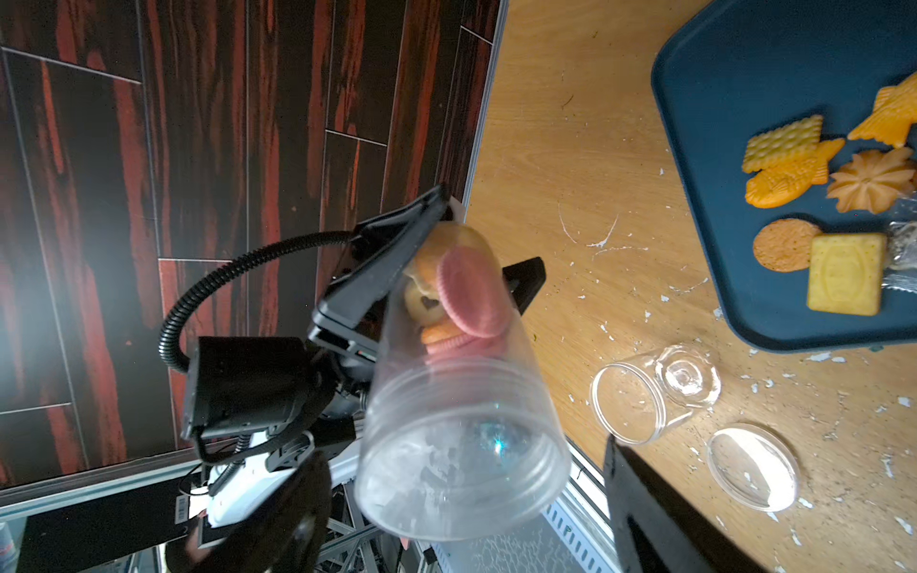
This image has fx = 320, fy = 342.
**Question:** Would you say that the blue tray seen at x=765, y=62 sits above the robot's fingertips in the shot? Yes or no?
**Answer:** yes

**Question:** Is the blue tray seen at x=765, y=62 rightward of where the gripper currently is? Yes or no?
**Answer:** yes

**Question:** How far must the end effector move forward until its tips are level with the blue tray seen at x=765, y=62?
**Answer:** 27.2 centimetres

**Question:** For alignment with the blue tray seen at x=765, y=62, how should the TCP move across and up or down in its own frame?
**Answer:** right: 26.2 centimetres, up: 12.5 centimetres

